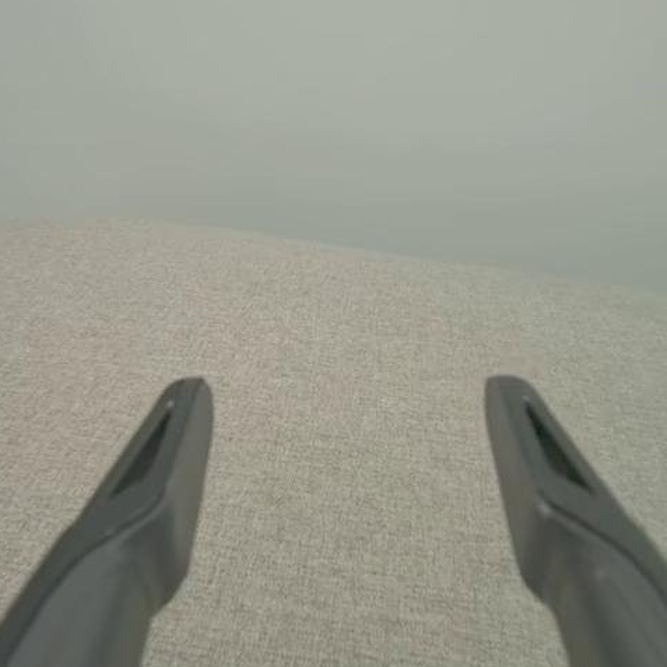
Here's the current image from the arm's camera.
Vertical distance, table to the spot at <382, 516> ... 0.0 cm
